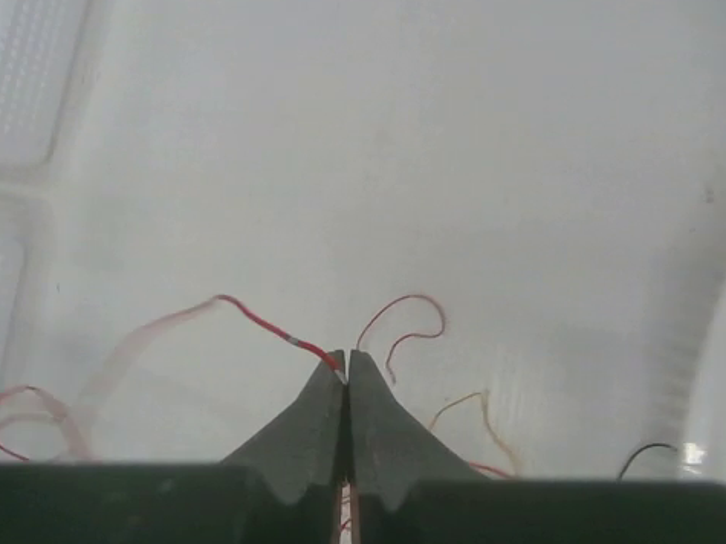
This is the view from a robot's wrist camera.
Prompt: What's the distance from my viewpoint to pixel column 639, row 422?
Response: Approx. 0.354m

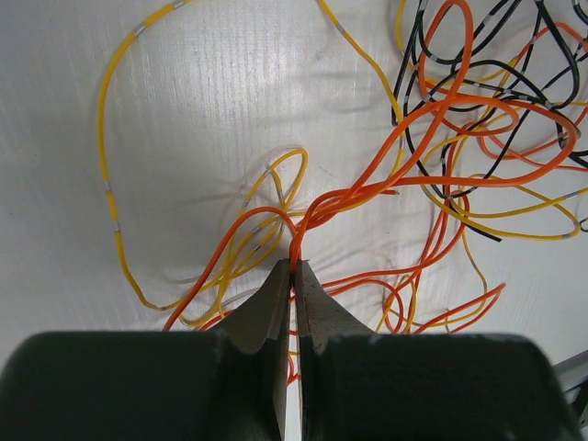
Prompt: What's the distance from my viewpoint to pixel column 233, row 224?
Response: Approx. 0.134m

